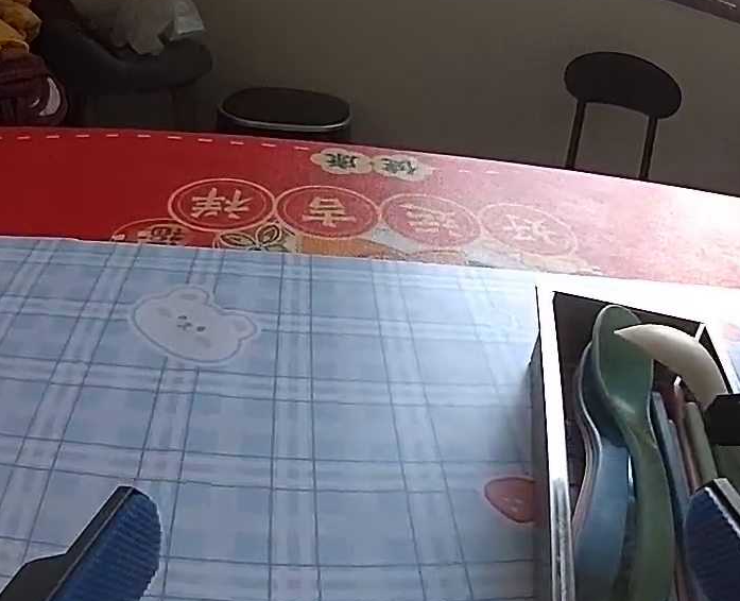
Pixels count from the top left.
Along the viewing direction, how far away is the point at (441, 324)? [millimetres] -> about 345mm
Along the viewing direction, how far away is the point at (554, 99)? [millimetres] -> about 1280mm
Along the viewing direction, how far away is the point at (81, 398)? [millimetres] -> about 261mm
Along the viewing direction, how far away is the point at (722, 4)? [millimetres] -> about 1180mm
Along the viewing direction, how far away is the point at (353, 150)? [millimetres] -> about 563mm
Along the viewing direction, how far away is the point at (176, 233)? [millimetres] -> about 396mm
